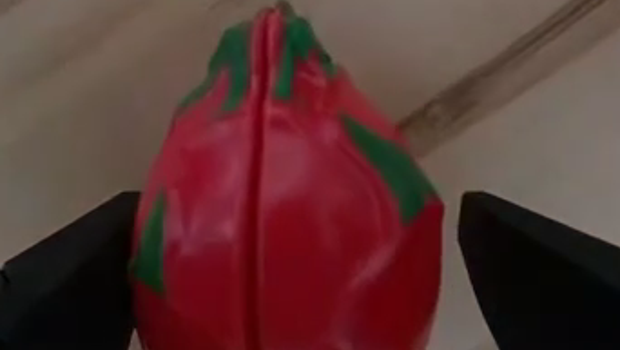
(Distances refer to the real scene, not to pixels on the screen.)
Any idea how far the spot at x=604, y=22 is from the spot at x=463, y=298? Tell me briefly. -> About 63 mm, straight-line.
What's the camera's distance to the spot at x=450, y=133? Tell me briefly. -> Roughly 120 mm from the viewpoint.
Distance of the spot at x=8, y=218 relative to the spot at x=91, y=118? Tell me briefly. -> About 25 mm, straight-line.
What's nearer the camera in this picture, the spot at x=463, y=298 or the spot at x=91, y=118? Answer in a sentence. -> I'd say the spot at x=91, y=118.
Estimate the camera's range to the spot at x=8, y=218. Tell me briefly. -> Close to 108 mm.
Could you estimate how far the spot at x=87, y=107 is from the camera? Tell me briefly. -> Somewhere near 105 mm.
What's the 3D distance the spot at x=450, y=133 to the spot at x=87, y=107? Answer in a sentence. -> That's roughly 71 mm.
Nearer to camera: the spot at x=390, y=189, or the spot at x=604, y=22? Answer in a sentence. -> The spot at x=390, y=189 is nearer the lens.
